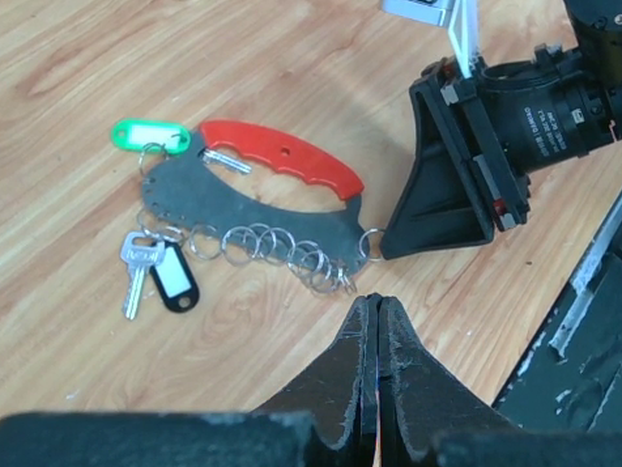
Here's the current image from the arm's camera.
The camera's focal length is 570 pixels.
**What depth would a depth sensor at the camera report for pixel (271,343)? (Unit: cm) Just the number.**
35.0

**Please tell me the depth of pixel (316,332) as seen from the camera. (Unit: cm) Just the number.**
35.8

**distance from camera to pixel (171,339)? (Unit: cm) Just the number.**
34.1

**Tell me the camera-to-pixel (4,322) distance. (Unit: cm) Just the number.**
32.9

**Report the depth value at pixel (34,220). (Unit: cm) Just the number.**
35.3

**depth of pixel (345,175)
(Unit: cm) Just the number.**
40.0

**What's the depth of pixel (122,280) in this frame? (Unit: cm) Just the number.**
34.9

